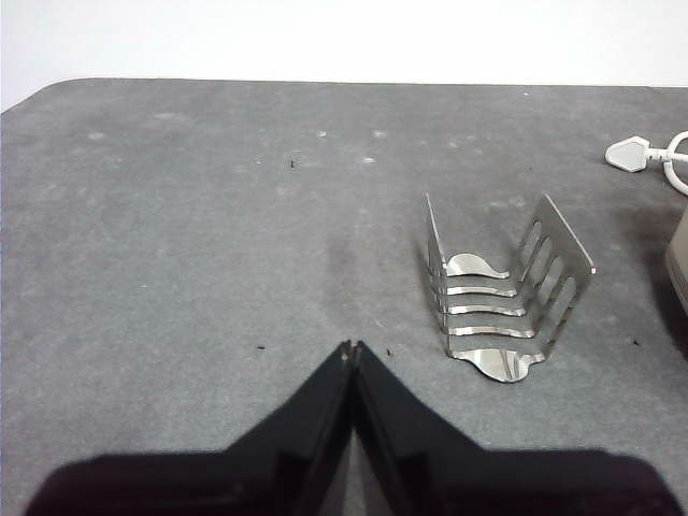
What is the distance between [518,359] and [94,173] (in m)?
0.40

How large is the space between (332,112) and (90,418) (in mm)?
461

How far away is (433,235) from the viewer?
0.33 meters

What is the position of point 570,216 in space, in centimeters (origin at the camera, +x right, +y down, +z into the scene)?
(18.1, -3.5, 40.8)

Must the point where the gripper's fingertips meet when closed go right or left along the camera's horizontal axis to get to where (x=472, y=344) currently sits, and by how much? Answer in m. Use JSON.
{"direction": "right", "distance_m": 0.069}

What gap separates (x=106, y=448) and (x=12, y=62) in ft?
2.24

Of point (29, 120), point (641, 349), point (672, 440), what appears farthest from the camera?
point (29, 120)

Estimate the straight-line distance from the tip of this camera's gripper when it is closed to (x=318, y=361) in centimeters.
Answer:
15.1

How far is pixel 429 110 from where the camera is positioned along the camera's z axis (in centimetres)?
62.1

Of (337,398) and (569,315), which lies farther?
(569,315)

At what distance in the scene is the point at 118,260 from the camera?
1.128 ft

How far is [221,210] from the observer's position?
1.326 ft

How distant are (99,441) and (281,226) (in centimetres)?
20.2

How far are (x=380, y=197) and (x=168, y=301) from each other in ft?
0.66

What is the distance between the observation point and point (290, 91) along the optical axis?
67.0 centimetres

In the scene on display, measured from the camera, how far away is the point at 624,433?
238mm

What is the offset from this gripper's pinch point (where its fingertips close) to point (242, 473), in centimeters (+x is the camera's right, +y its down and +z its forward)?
(-1.3, -0.6, -6.9)

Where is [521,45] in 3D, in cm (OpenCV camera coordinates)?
(24.0, -30.1, 69.3)

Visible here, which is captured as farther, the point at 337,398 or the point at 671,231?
the point at 671,231

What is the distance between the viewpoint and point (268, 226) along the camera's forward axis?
38.5cm

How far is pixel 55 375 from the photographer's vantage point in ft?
0.85

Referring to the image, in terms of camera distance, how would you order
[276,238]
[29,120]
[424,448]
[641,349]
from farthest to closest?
[29,120] → [276,238] → [641,349] → [424,448]

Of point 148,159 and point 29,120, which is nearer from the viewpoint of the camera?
point 148,159

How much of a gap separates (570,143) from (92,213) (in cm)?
48.0

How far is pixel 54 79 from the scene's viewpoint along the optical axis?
0.69 metres

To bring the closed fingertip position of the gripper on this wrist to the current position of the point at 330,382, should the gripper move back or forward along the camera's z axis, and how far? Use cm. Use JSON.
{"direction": "back", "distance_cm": 1.9}

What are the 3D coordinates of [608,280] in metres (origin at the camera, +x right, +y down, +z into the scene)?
(0.177, 0.015, 0.338)
